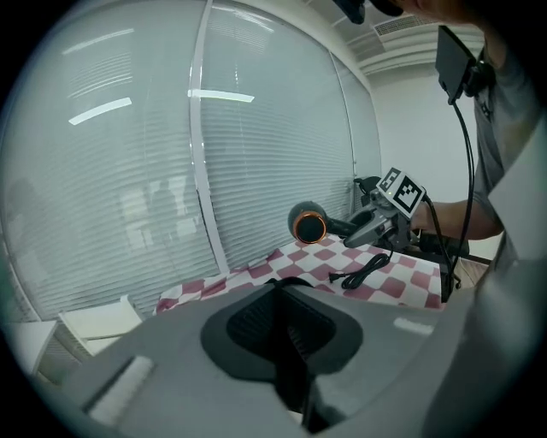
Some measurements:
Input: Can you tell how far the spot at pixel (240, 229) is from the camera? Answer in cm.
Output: ~49.2 centimetres
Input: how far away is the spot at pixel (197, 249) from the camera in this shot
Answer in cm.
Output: ~40.6 centimetres
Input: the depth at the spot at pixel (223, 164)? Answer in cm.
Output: ~41.7 centimetres
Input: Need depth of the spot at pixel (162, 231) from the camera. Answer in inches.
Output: ~13.2 inches
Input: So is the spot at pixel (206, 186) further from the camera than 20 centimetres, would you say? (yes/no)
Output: yes
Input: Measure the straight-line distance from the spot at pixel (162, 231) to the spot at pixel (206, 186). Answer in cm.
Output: ~20.5 centimetres
